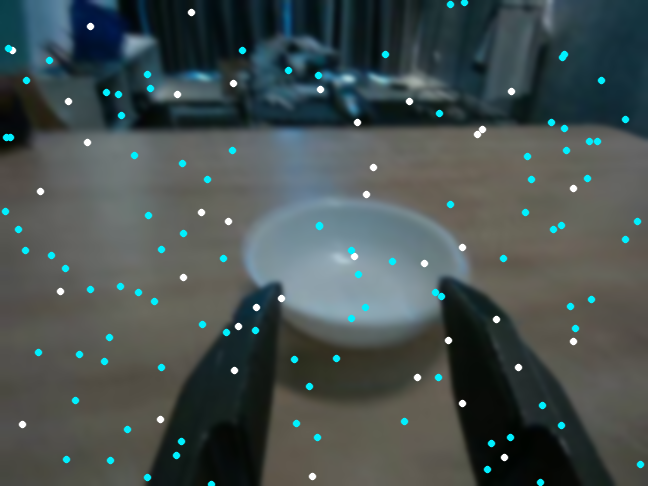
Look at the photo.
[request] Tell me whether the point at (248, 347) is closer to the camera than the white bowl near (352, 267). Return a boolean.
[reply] true
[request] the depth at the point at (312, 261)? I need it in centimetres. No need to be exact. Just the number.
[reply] 31
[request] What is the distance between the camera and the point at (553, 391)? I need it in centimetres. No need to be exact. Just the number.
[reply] 7
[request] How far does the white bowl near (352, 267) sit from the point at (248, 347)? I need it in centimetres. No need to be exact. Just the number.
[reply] 24
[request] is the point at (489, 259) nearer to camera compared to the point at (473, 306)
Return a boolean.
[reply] false
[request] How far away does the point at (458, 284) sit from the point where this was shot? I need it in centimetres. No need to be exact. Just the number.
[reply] 10
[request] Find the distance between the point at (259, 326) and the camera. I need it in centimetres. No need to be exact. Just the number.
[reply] 9
